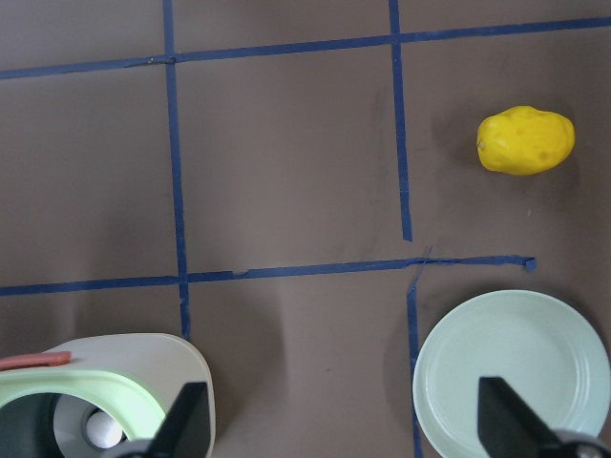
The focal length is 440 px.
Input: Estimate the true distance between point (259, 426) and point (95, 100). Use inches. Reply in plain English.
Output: Going straight from point (259, 426) to point (95, 100) covers 15.7 inches.
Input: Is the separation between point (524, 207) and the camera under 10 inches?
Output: no
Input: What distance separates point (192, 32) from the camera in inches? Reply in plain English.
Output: From the viewpoint of this photo, point (192, 32) is 18.7 inches away.
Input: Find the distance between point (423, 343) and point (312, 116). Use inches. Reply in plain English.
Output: A straight line from point (423, 343) to point (312, 116) would be 10.7 inches long.
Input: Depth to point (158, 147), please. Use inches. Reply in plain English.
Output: From the look of it, point (158, 147) is 18.8 inches from the camera.
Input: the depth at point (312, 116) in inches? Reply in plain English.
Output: Point (312, 116) lies at roughly 18.6 inches from the camera.
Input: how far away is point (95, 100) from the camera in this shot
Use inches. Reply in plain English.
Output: The camera sees point (95, 100) at a depth of 18.9 inches.
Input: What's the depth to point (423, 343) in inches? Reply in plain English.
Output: The picture puts point (423, 343) at a depth of 18.6 inches.
